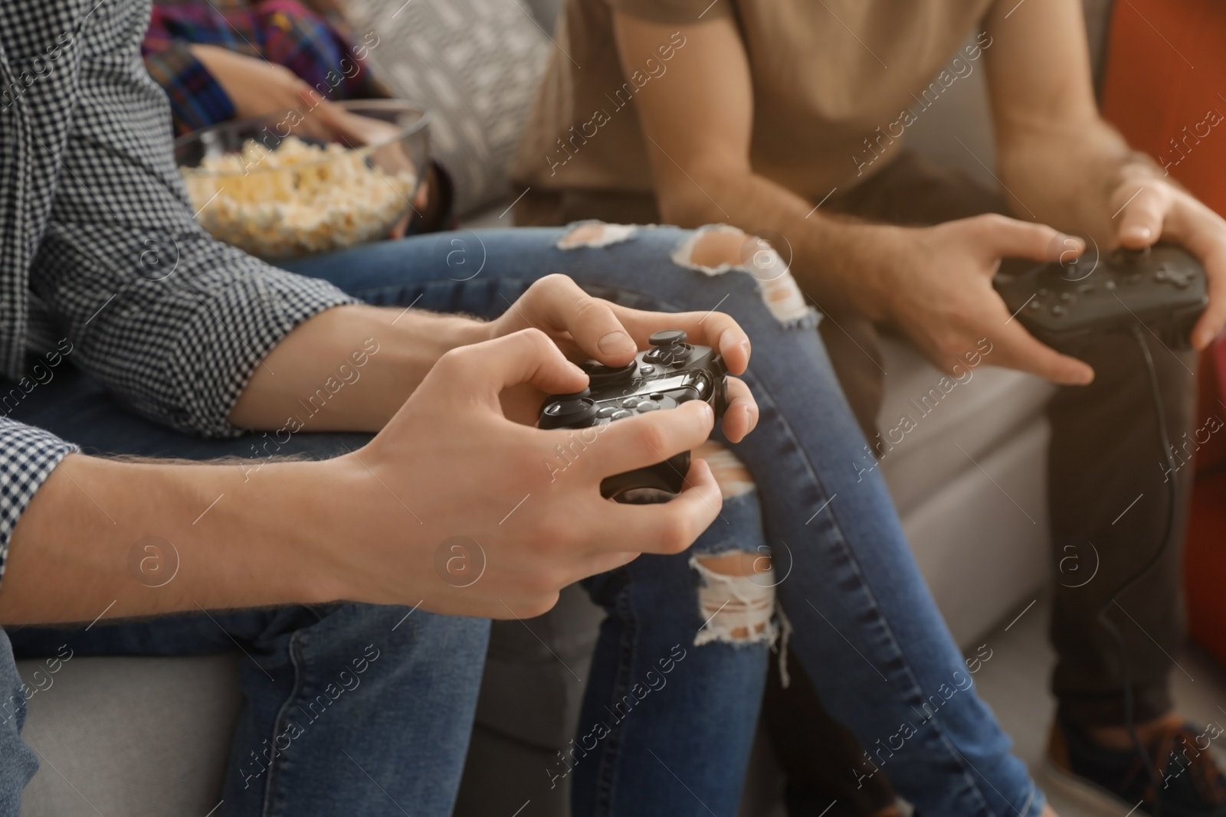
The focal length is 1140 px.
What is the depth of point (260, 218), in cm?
86.2
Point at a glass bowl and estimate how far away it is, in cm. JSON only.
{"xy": [306, 175], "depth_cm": 89.7}
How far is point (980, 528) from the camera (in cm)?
114.1
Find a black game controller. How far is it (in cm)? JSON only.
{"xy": [1109, 295], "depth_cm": 83.2}
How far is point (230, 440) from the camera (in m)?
0.73
